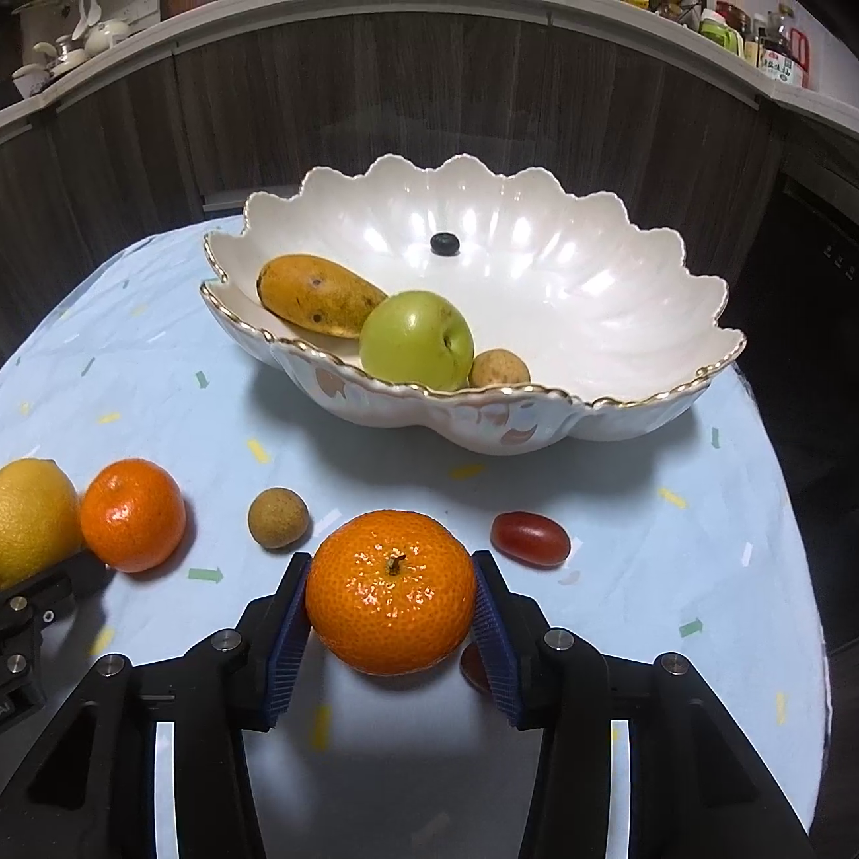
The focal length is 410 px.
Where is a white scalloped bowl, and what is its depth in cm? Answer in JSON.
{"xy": [617, 335], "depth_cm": 20.9}
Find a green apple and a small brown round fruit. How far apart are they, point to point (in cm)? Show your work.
Green apple: at (415, 335), depth ~ 15.1 cm
Small brown round fruit: at (279, 520), depth ~ 14.0 cm
Difference in the image plane ~ 8.5 cm
Depth difference = 15.1 - 14.0 = 1.1 cm
Total distance = sqrt(difference in the image plane**2 + depth difference**2) = sqrt(8.5**2 + 1.1**2) = 8.6 cm
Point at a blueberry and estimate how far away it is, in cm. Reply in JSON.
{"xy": [445, 242], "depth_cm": 26.3}
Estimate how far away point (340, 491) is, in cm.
16.5
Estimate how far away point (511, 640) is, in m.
0.074
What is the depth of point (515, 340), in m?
0.214
